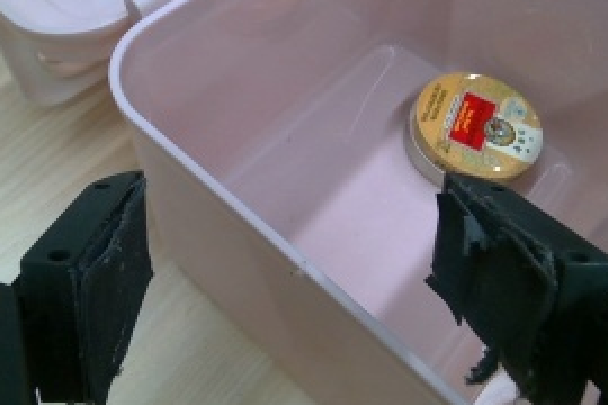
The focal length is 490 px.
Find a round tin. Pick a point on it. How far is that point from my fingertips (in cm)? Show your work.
Where the fingertips would meet: at (293, 214), depth ≈ 11.4 cm
Round tin: at (476, 127), depth ≈ 26.3 cm
Forward = object depth - fingertip depth = 26.3 - 11.4 = 14.9 cm
Right of the fingertips ≈ 11.1 cm
Down from the fingertips ≈ -3.7 cm
Distance = √(forward² + right² + down²) = √(14.9² + 11.1² + (-3.7)²) = 18.9 cm
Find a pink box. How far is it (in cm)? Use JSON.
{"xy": [248, 82], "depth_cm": 22.3}
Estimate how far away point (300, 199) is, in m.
0.262
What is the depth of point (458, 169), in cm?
25.2
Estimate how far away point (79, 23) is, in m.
0.153
